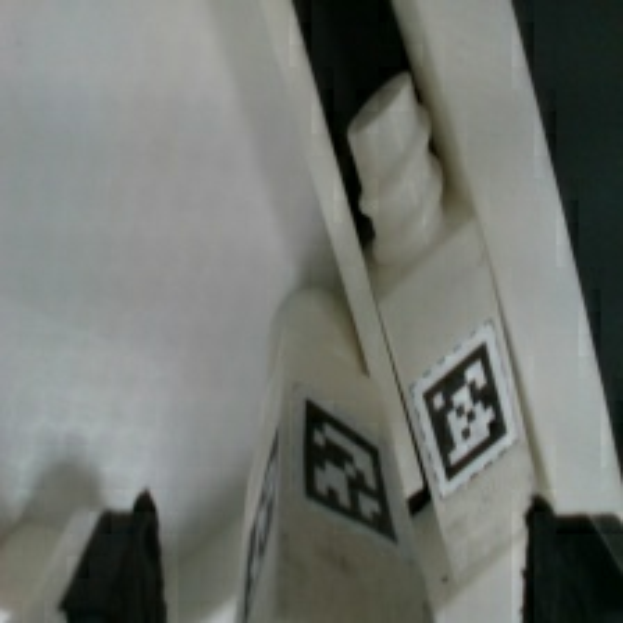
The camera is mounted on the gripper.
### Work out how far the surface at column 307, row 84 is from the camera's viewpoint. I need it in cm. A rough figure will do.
About 12 centimetres

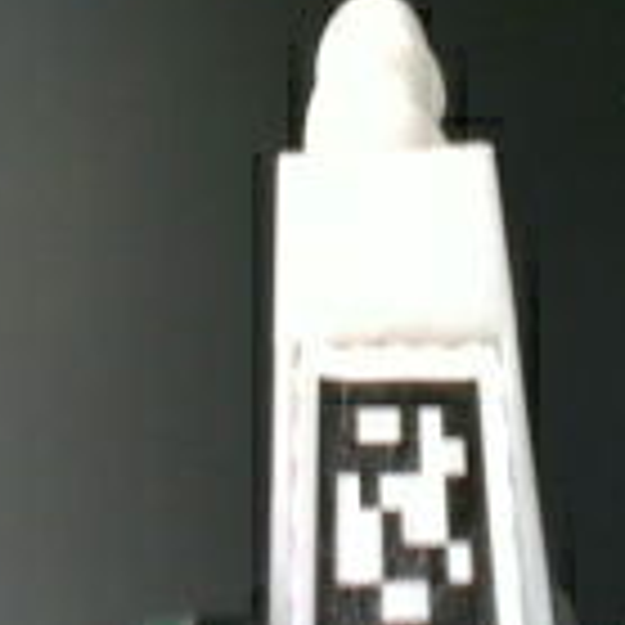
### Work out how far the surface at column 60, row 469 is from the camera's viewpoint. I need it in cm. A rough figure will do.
About 16 centimetres

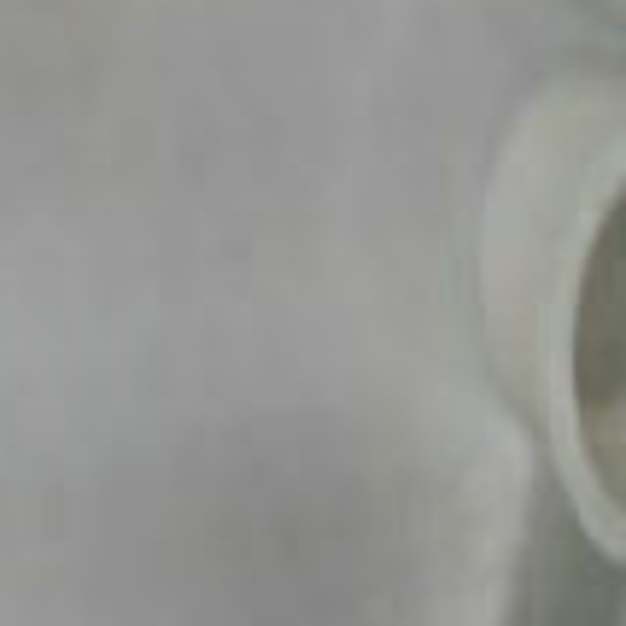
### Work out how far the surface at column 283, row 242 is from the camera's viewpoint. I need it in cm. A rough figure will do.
About 14 centimetres

